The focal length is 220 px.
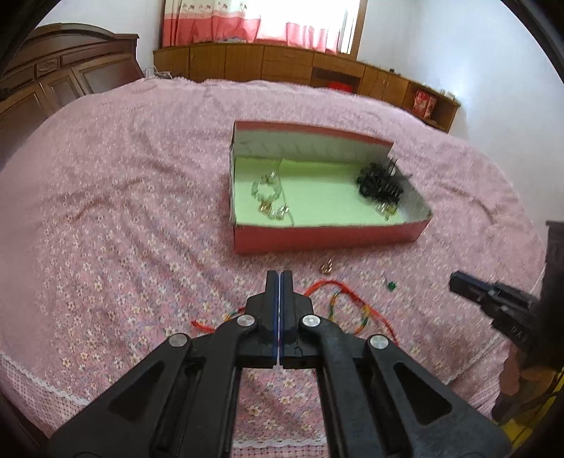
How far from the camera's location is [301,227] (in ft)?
0.675

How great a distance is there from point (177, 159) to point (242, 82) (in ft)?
6.538

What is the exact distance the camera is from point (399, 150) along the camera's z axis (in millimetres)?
480

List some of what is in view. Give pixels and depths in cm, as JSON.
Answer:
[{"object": "low wooden cabinet", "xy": [282, 65], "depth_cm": 174.7}, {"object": "flowered pink bedspread", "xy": [123, 176], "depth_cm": 28.7}, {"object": "red box", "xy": [328, 234], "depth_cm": 22.1}]

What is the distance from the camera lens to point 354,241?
0.793 feet

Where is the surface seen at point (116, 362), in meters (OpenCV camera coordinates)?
(-0.149, 0.126, 0.127)

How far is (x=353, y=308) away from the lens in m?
0.203

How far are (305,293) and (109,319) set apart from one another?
0.205m

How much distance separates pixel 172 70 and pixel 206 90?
1.431 metres

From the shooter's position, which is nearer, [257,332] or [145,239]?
[257,332]

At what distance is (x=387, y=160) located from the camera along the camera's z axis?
343 mm

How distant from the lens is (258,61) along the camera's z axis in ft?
5.524

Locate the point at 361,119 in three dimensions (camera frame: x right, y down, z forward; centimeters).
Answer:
(25.0, -31.7, 56.2)

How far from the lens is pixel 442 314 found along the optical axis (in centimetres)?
19.3

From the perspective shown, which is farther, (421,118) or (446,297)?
(421,118)

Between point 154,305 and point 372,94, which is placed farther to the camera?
point 372,94

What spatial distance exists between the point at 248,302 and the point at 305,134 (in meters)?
0.275

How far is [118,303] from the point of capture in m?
0.165
